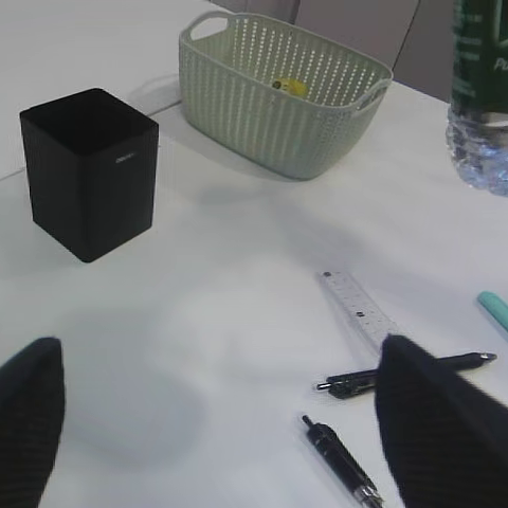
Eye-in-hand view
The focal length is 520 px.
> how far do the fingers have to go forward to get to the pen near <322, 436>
15.5 centimeters.
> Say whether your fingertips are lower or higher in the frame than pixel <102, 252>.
Lower.
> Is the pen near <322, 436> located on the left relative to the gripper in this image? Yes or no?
No.
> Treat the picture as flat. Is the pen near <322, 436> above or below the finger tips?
Below.
